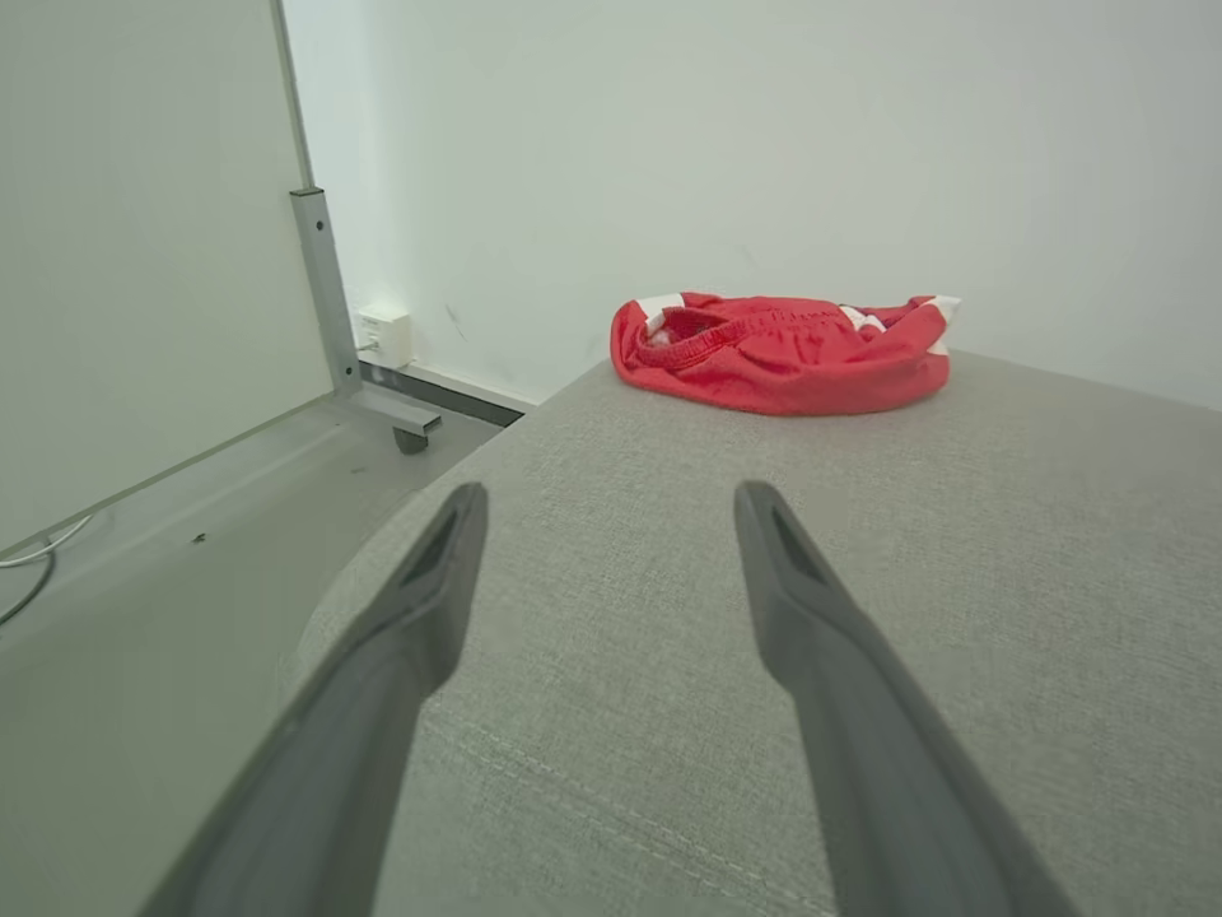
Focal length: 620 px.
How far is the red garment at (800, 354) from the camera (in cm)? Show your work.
Real size: about 23.0 cm
Edge pixels: (611, 352), (947, 357)
Size in pixels = sqrt((947 - 611)^2 + (357 - 352)^2) = 336 px
Distance from the camera = focal length * real size / size in pixels = 620 * 23.0 / 336 = 42.4 cm
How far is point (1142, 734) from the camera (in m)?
0.22
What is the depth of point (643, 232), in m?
0.78
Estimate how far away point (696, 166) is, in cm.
71.4
